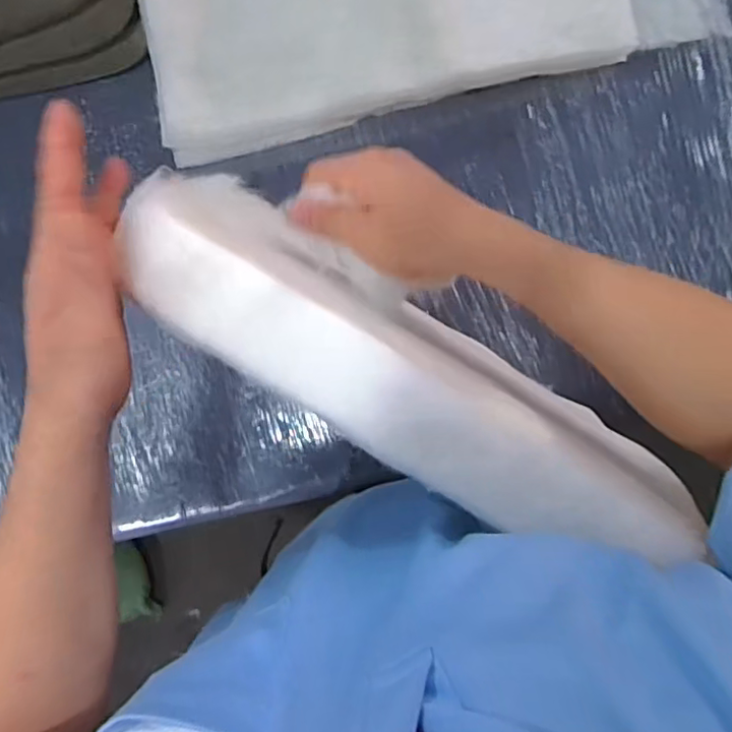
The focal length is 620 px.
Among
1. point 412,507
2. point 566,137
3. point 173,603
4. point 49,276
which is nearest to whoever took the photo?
point 49,276

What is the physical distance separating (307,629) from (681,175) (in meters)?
0.746

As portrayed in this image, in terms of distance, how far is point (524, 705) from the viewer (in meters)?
0.239

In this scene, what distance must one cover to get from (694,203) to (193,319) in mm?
695

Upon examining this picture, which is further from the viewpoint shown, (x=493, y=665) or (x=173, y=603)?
(x=173, y=603)

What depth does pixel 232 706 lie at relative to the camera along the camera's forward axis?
266mm

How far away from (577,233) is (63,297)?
65.6 centimetres

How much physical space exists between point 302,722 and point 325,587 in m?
0.087

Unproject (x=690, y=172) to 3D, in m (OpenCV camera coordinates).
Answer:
(0.414, -0.247, 0.785)

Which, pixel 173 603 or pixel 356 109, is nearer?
pixel 356 109

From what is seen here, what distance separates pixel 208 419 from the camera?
81.5 cm

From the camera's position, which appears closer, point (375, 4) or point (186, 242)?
point (186, 242)

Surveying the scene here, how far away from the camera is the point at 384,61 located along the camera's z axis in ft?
2.347

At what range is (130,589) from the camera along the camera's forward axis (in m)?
1.371

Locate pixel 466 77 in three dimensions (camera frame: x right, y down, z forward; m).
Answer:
(0.121, -0.349, 0.745)

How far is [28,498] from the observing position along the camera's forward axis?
348mm

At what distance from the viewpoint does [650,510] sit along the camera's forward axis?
0.363 m

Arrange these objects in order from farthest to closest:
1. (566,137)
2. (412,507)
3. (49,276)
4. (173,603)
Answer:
(173,603) → (566,137) → (412,507) → (49,276)

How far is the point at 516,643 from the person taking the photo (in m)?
0.265

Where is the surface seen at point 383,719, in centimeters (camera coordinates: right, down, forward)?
(0.7, 14.1, 24.6)

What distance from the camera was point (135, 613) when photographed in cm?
138.5

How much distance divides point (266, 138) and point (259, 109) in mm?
35

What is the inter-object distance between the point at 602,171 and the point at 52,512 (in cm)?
73.4
